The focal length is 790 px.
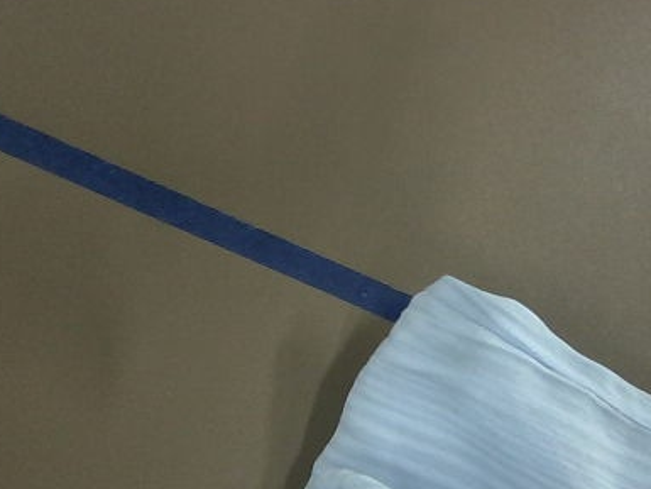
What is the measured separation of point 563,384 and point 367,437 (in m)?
0.063

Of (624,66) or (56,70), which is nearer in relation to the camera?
(56,70)

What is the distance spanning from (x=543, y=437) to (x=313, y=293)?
0.274 ft

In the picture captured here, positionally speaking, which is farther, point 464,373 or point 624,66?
point 624,66

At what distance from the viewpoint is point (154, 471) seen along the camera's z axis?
0.230 m

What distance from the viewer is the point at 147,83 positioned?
0.243m

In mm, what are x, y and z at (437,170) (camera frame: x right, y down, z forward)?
(36, -24, 251)

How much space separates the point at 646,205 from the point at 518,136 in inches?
1.96

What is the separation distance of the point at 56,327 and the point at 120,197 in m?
0.042

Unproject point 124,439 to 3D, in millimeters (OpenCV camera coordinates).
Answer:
(-57, 56, 230)

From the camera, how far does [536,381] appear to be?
0.776 ft

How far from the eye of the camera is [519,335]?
0.765ft

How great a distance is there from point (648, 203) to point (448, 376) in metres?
0.092

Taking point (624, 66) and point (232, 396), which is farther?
point (624, 66)

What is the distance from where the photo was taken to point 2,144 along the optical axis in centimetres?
23.6

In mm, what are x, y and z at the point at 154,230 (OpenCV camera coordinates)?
(-51, -4, 238)

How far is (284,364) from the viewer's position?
0.238m

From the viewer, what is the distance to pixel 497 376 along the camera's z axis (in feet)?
0.770

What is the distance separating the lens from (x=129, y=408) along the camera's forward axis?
0.758 ft

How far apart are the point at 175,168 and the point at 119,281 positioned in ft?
0.123

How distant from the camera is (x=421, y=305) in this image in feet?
0.758
